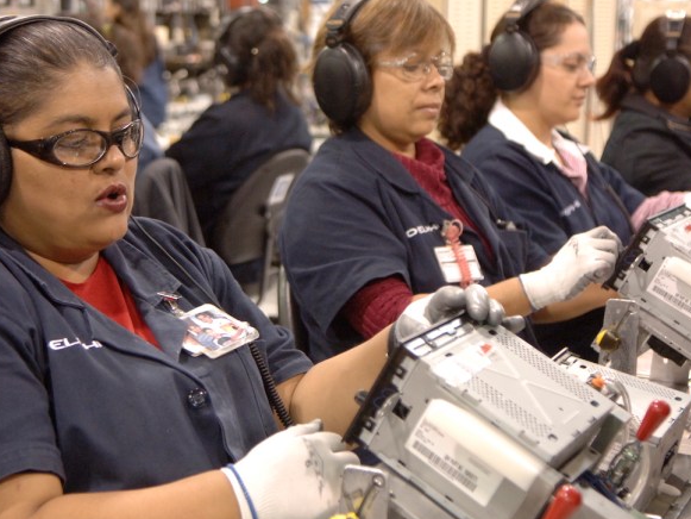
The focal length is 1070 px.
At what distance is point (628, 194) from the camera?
3.14 m

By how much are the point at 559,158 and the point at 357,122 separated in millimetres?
811

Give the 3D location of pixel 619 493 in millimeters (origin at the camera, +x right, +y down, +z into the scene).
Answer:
(313, 269, 1250)

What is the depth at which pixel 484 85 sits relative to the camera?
2.81 meters

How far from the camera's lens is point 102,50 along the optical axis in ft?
4.39

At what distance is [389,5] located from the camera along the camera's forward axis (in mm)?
2162

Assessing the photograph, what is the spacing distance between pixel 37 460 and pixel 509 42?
1882 mm

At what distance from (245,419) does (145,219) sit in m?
0.36

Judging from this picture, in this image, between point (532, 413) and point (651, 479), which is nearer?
point (532, 413)

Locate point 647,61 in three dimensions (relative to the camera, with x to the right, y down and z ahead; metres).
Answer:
(0.96, -0.63, 3.50)

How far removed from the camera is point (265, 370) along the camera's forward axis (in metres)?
1.47

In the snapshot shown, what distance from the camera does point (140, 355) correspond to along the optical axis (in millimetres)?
1270

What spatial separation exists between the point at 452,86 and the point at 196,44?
4007 mm

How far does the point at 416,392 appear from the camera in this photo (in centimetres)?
106

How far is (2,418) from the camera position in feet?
3.58

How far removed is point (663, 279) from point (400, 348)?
82cm

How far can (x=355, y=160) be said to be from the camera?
210cm

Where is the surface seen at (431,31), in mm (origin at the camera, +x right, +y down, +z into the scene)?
(169, -452, 2151)

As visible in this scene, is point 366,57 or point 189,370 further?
point 366,57

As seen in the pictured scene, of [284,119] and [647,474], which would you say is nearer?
[647,474]

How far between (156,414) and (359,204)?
0.89 m

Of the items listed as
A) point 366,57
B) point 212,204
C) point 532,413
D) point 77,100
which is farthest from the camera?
point 212,204

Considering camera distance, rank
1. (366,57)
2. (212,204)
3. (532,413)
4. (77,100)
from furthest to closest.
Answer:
(212,204), (366,57), (77,100), (532,413)
